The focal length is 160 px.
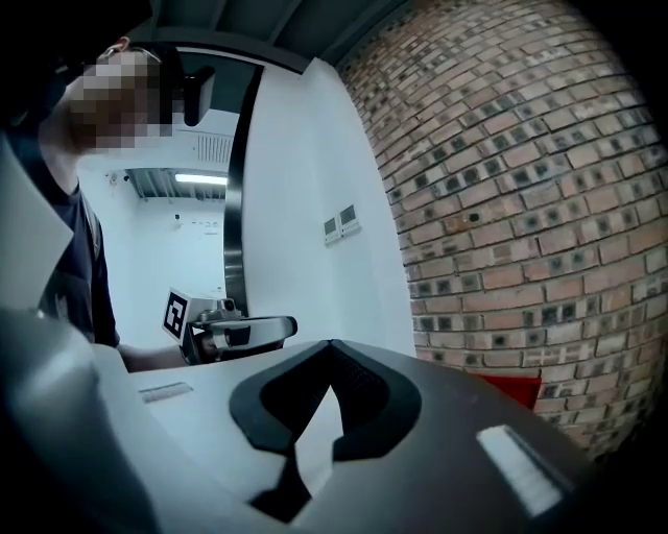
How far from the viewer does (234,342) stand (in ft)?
0.507

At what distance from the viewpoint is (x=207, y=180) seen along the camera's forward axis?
6.829 ft

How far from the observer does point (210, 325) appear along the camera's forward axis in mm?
155

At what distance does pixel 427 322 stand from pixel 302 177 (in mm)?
714

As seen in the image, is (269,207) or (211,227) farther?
(211,227)

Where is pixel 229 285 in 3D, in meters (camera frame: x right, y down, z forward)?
(-0.269, 0.057, 0.362)

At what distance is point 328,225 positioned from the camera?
1.892 ft

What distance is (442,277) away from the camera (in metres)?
0.444

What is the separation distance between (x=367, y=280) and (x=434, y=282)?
8.90 inches

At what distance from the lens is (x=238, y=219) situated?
405 millimetres

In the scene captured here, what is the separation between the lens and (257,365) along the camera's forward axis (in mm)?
62

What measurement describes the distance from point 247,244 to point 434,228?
0.579 m

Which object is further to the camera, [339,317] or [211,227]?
[211,227]

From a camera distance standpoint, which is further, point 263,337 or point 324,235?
point 324,235

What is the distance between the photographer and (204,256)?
272.1 cm

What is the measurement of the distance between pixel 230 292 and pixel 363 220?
0.429m

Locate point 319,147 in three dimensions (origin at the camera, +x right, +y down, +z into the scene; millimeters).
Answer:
(-63, -527, 628)

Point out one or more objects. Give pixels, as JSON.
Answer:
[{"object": "box", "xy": [510, 388]}]
